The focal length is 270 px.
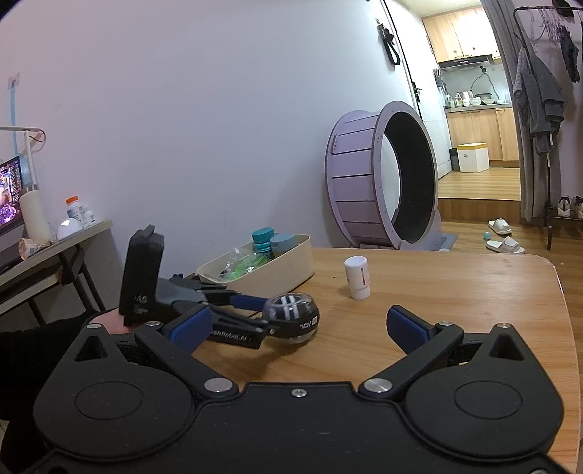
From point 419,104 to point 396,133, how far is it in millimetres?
1114

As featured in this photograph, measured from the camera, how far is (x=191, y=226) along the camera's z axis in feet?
3.214

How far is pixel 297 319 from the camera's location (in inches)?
11.75

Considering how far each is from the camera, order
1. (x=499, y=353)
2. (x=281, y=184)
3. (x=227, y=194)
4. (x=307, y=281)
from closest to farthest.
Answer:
(x=499, y=353), (x=307, y=281), (x=227, y=194), (x=281, y=184)

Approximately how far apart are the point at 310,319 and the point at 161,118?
924mm

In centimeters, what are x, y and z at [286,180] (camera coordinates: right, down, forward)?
(-5.8, -28.9, 126.0)

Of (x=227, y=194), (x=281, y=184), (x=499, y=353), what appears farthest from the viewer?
(x=281, y=184)

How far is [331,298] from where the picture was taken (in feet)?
1.338

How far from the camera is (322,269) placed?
51.6 centimetres

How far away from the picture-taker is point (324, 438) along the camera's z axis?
0.140 ft

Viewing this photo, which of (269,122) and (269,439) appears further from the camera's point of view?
(269,122)

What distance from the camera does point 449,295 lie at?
0.326 meters

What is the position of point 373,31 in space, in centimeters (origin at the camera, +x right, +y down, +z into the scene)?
(61.3, -172.3, 167.0)

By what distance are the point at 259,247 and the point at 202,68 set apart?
880 mm

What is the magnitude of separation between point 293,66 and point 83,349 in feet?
4.855

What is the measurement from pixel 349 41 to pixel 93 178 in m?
1.756

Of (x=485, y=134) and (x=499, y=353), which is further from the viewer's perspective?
(x=485, y=134)

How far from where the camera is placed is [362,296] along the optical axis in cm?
38.2

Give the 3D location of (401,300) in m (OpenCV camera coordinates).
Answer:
(0.142, 0.081, 0.352)

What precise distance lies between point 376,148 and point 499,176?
202.2 centimetres

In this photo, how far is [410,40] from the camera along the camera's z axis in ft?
7.014

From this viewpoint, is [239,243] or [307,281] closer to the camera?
[307,281]

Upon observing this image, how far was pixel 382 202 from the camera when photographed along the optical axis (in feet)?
3.684
